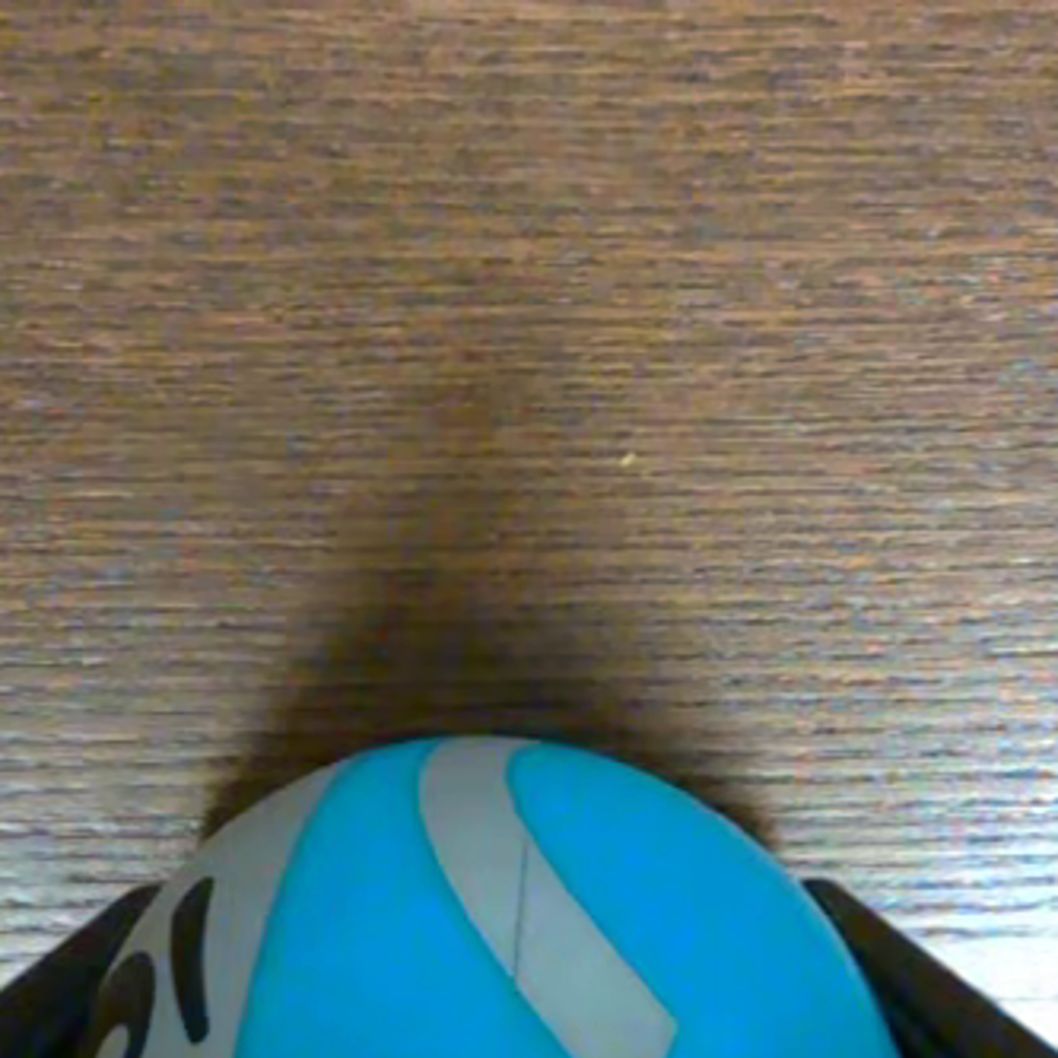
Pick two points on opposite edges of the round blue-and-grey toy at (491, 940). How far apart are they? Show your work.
Actual size: about 5.1 cm
Opposite edges: (125, 940), (840, 940)
Size in pixels = 840 - 125 = 715 px
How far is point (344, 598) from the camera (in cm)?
10.1
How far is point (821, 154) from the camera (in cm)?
9.6
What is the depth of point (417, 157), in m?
0.097
